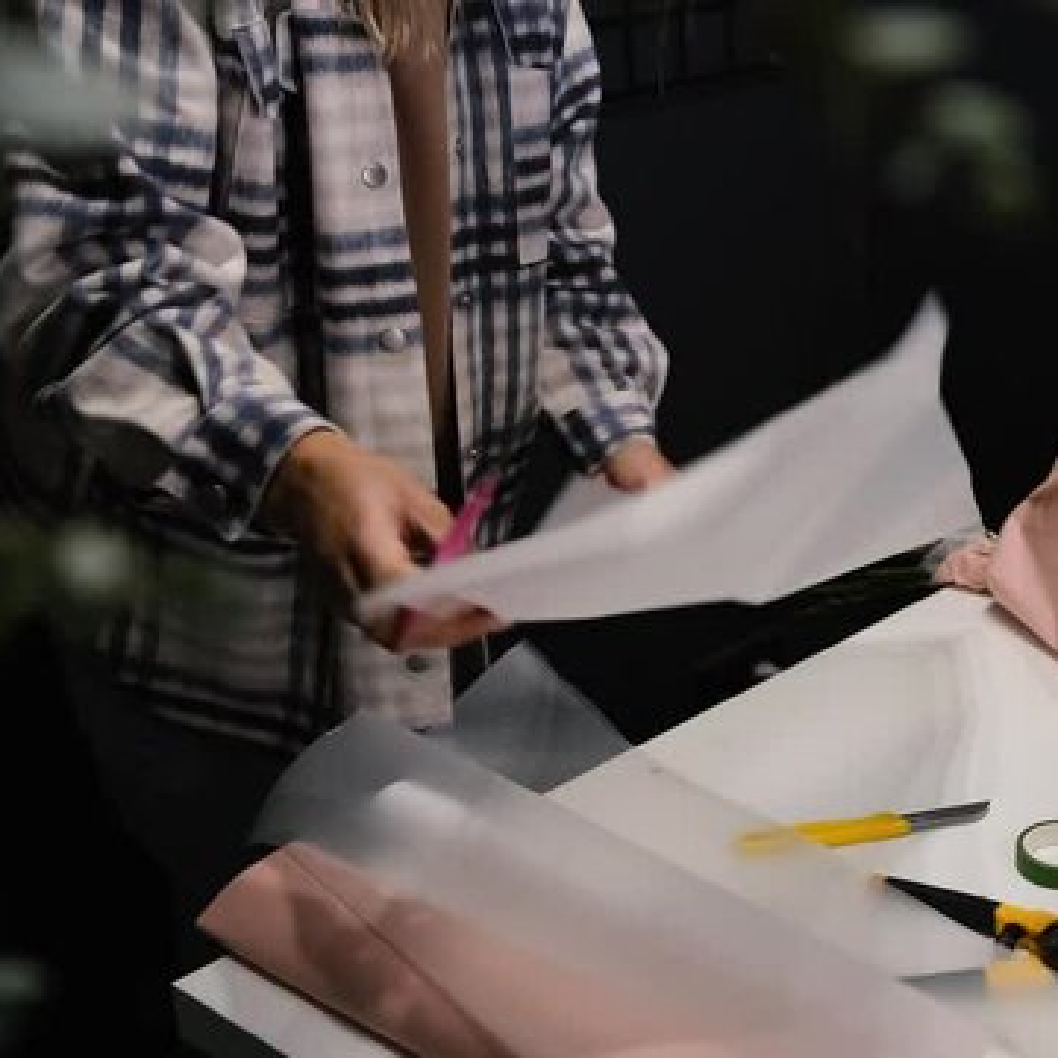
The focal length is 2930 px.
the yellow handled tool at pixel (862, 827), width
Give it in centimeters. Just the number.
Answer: 1.5
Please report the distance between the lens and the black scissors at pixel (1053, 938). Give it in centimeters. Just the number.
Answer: 171.5
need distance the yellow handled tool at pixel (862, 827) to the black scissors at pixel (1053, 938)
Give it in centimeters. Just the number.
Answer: 16.3
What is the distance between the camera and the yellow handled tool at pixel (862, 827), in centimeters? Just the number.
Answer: 182.3
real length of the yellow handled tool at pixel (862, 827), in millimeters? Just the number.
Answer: 153
